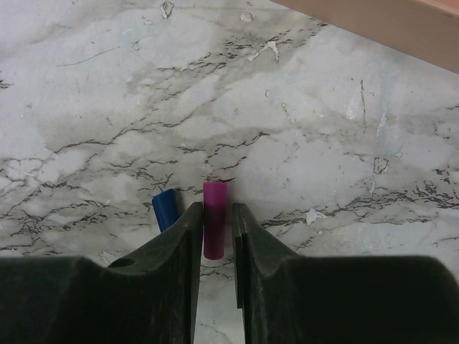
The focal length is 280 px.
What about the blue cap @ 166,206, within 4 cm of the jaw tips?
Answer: yes
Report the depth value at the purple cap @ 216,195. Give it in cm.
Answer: 14.4 cm
